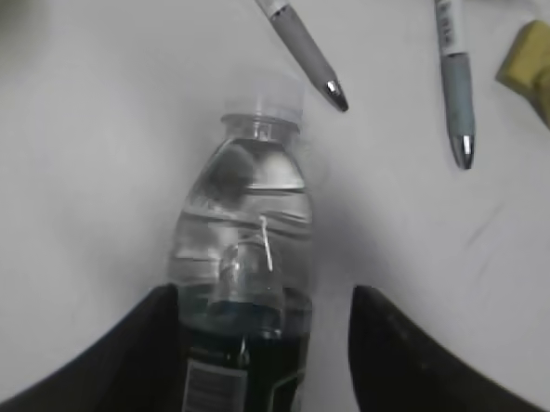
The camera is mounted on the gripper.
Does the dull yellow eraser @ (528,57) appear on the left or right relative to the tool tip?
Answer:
right
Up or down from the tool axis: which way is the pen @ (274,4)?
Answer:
up
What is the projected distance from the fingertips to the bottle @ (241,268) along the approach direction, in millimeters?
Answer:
42
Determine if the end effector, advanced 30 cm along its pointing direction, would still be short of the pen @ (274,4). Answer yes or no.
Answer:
No.
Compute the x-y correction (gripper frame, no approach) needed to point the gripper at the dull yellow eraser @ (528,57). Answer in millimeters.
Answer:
124 to the right, then 59 up
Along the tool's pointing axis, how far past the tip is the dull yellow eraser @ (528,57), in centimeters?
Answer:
12.4
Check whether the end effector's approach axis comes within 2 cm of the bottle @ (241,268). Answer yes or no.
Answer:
Yes.
